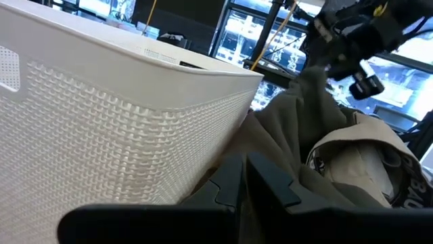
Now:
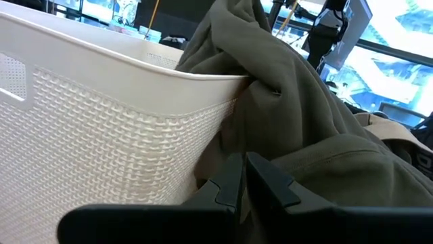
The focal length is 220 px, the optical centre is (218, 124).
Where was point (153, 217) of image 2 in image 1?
on the gripper
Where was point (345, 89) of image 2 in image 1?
[341, 91]
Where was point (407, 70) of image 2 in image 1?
[402, 74]
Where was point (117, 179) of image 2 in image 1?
[111, 173]
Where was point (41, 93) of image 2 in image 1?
[35, 84]
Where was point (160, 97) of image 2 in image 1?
[157, 90]
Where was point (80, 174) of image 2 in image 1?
[74, 167]
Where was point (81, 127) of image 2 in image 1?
[75, 119]
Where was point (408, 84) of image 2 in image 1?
[402, 88]
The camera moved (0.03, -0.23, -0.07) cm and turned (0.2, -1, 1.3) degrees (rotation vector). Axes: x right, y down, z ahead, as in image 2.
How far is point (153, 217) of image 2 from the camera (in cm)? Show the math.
Match in image 1: it moves with the camera, so can't triangulate
Depth by eye ≈ 3.5 cm
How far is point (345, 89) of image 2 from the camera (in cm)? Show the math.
Match in image 1: (341, 91)
Lens distortion: small
With the camera's turn undone = (341, 91) rotated by (-0.2, 1, -1.3) degrees = (345, 89)
Shift in x = 345 - 345 = 0 px, too small to triangulate
Depth by eye ≈ 367.5 cm
